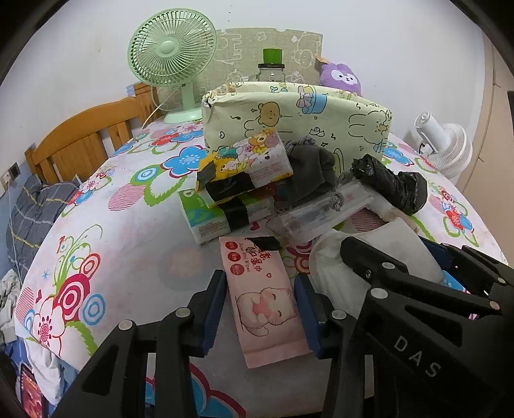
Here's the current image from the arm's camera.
the cartoon-print storage box vs the pink wipes pack nearer - the pink wipes pack
distance camera to the white cloth pouch - 10.9cm
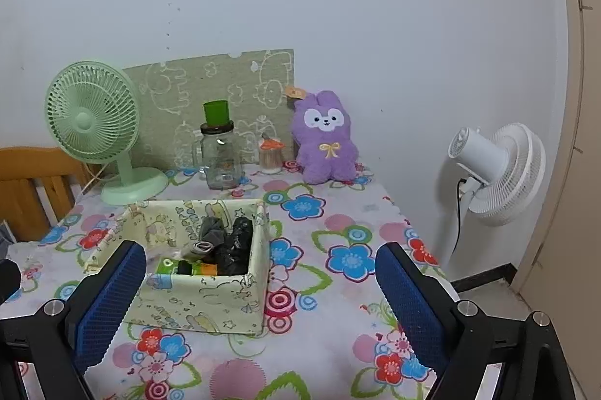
the white floor fan at (501,169) vs the black crumpled bag nearer - the black crumpled bag
distance camera to the green desk fan at (93,120) - 50.5cm
